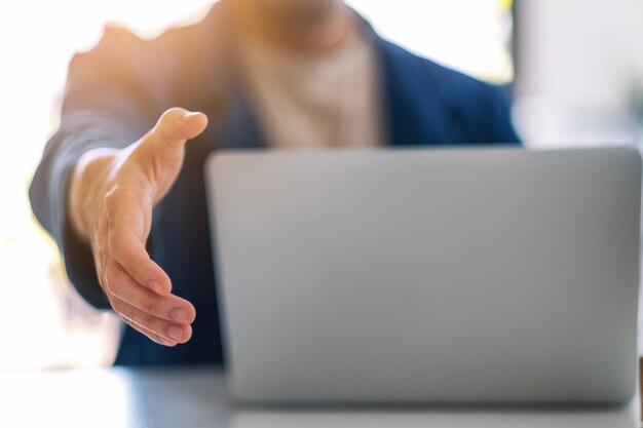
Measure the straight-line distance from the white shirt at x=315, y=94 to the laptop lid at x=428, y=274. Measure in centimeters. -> approximately 51.6 centimeters
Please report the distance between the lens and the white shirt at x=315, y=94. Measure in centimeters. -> approximately 129.4 centimeters
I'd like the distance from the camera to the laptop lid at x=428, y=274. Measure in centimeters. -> approximately 81.7 centimeters
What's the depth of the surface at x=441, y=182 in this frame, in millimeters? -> approximately 812 millimeters
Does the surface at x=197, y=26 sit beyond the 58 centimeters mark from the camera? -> yes
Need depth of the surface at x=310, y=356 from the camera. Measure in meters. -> approximately 0.838 meters
